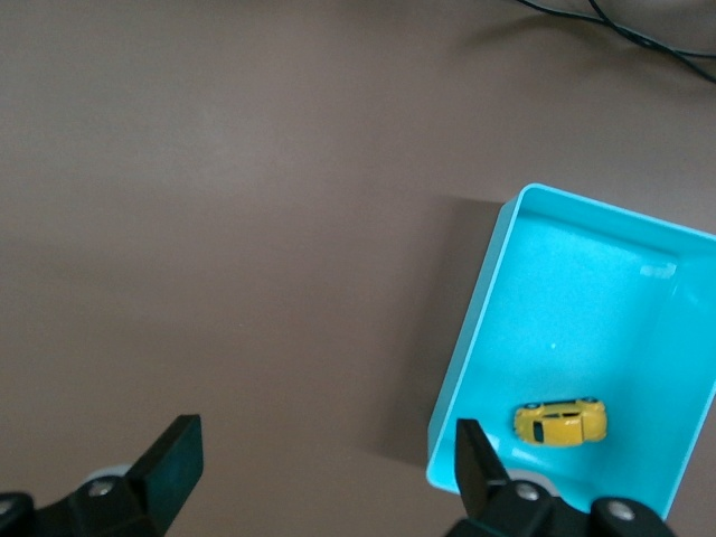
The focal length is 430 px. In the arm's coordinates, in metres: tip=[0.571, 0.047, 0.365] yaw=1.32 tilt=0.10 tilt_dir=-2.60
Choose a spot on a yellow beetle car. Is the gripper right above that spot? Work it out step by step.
Yellow beetle car: pixel (575, 422)
Going straight down, the gripper lands at: (370, 304)
Gap right in the picture: about 0.235 m
Gap up in the picture: about -0.131 m
Picture right, in the arm's axes = (cos(yaw), sin(yaw)) = (cos(1.32), sin(1.32)) = (0.248, 0.969)
Picture up, in the arm's axes = (-sin(yaw), cos(yaw)) = (-0.969, 0.248)
Move = gap right * picture right + gap up * picture up = 0.235 * (0.248, 0.969) + (-0.131) * (-0.969, 0.248) = (0.185, 0.195) m
Target = tip + move = (0.571, 0.047) + (0.185, 0.195) = (0.756, 0.242) m
Distance to move = sqrt(0.185^2 + 0.195^2) = 0.269 m
Lined up (within 0.02 m)? 0.269 >= 0.02, so no
